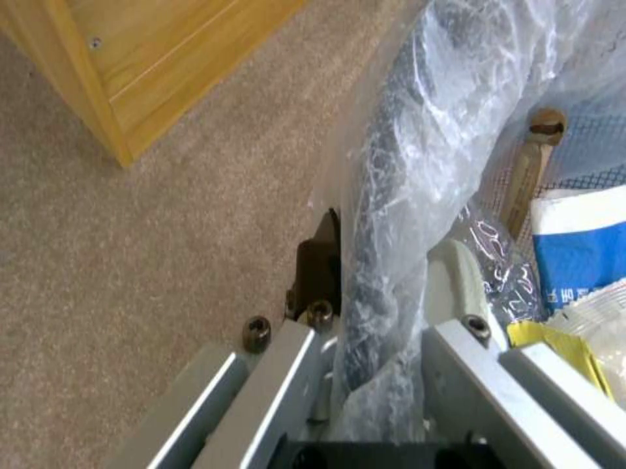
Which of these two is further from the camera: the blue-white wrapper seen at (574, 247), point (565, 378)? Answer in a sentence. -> I think the blue-white wrapper seen at (574, 247).
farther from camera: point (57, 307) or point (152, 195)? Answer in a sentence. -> Point (152, 195), it's more distant.
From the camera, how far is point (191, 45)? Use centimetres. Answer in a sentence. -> It's about 43.8 cm away.
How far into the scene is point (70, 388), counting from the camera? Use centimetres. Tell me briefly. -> Somewhere near 34.5 cm.
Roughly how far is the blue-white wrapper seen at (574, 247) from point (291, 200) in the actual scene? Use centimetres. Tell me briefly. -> Best guess: 33.9 cm.
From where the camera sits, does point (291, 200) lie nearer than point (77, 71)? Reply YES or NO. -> NO.
